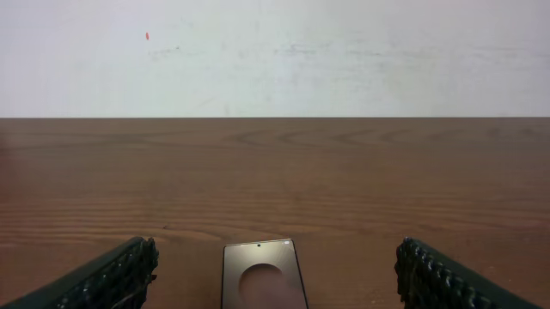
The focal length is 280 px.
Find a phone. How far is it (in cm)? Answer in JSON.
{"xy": [262, 283], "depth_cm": 26.5}
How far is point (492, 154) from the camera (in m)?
0.499
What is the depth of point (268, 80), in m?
0.581
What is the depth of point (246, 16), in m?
0.519
